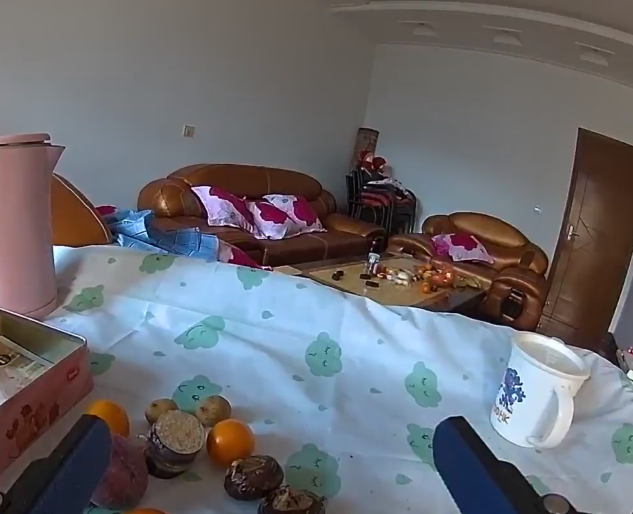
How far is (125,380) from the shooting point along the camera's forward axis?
1.035 ft

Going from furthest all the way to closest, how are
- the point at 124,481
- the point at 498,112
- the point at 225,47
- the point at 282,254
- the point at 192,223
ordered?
the point at 498,112 > the point at 225,47 > the point at 282,254 > the point at 192,223 > the point at 124,481

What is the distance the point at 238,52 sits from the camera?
3007 mm

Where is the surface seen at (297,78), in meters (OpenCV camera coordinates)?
(-0.145, -1.807, 3.650)

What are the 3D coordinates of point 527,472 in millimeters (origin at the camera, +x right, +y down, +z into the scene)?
(207, 192, 288)

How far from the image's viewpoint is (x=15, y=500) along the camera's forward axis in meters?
0.050

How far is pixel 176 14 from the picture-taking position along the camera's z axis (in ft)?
8.001

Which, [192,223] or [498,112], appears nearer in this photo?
[192,223]

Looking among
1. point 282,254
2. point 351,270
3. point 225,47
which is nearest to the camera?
point 351,270

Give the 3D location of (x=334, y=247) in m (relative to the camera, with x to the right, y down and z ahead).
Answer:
(0.143, -0.076, 3.082)

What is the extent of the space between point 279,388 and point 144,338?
0.554 ft

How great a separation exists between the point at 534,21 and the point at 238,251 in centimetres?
334.7

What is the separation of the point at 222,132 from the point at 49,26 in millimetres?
1694

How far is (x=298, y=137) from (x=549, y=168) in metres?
2.682

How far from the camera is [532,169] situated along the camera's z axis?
12.049 ft

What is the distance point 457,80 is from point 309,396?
15.056 ft

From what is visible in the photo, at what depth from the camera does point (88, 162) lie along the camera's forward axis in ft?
7.422

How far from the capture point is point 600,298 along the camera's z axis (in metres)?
3.353

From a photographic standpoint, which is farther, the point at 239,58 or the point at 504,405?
the point at 239,58

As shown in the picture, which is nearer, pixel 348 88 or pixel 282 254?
pixel 282 254

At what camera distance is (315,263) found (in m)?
2.610

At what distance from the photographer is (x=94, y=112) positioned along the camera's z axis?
7.209 ft

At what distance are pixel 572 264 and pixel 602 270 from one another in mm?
366
